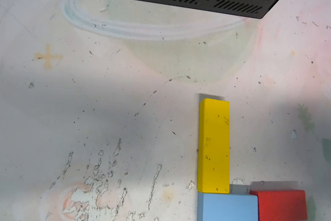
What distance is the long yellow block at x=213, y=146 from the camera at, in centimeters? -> about 20.8 cm
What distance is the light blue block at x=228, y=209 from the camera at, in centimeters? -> about 19.9 cm
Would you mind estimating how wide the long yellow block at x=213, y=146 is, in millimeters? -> about 33 mm
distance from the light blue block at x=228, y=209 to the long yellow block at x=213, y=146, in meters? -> about 0.059 m
